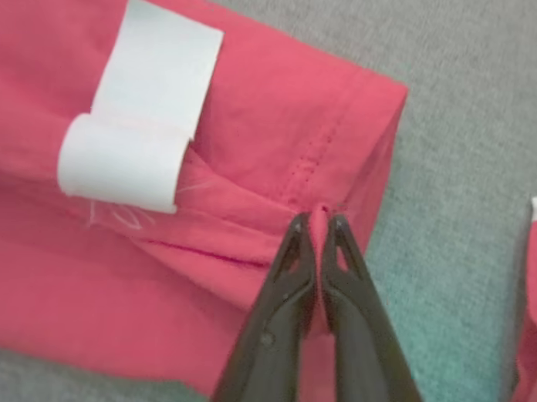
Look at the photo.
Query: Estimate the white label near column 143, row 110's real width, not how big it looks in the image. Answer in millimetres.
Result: 27mm
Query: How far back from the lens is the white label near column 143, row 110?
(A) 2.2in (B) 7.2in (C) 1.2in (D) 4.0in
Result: (D) 4.0in
